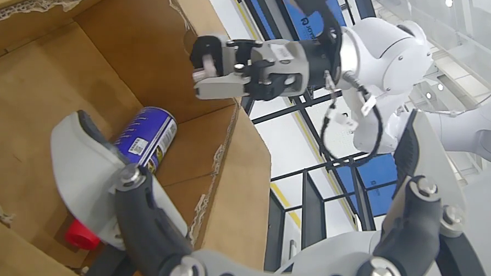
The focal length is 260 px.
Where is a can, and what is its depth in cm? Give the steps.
Location: (145, 139)
Endpoints: (127, 125), (168, 147)
Size in pixels = √((168 - 127)² + (147 - 125)²) = 47 px
Real size ≈ 6.0 cm
Depth = focal length · real size / size in pixels = 260 · 6.0 / 47 = 33.2 cm
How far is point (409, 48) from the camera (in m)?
0.31
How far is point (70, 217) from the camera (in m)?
0.28
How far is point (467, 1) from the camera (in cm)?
470.7
